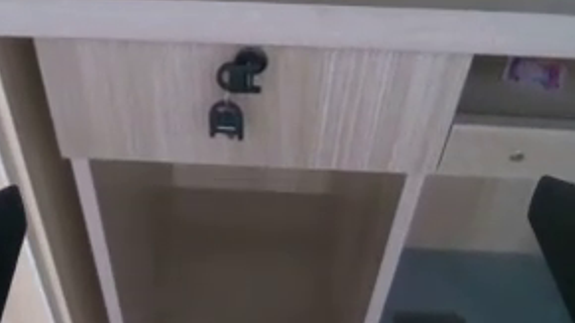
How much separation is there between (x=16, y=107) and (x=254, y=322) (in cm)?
50.9

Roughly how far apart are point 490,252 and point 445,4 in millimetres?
813

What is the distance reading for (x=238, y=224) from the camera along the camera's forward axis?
3.263 feet

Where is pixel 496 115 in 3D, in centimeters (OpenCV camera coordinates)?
(14.9, -3.1, 50.2)

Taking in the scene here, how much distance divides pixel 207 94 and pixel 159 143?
0.199 feet

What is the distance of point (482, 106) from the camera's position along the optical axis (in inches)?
19.88

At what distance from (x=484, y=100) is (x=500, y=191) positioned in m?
0.598

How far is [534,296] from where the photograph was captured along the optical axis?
1.101 m

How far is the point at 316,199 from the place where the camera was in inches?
41.01

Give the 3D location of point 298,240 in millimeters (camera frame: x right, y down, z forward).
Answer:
(14, 120, 985)

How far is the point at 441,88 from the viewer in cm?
46.3

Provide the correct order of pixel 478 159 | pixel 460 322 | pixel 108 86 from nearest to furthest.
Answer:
pixel 108 86 → pixel 478 159 → pixel 460 322

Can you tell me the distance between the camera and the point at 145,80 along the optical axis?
44.7 centimetres

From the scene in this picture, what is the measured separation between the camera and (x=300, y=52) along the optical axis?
43.9cm

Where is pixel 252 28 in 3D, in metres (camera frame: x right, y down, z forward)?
(-0.023, -0.080, 0.413)

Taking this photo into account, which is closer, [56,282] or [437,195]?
[56,282]

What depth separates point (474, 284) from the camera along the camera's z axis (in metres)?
1.105

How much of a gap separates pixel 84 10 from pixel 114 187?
0.789 ft

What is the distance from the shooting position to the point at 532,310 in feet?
3.541

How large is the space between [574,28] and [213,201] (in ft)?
2.234

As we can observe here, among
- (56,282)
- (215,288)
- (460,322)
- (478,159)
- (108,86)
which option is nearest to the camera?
(108,86)

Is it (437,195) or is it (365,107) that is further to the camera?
(437,195)
